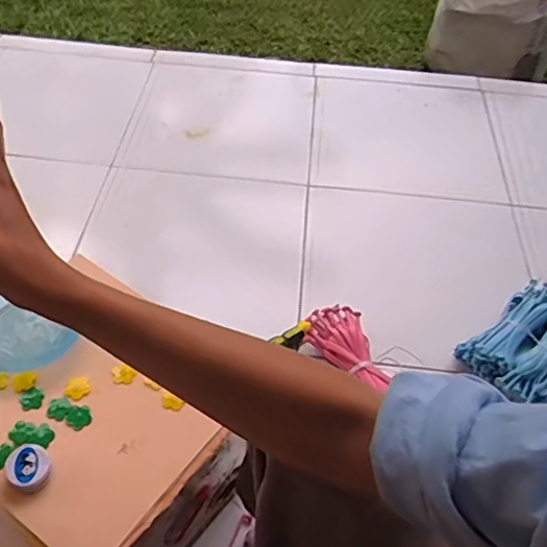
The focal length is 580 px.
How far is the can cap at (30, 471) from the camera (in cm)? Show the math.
Edges: (27, 443), (27, 493)
True size ≈ 4.4 cm
Size in the image = 493 - 443 = 50 px
Distance = focal length × true size / size in the image = 580 × 4.4 / 50 = 51.0 cm
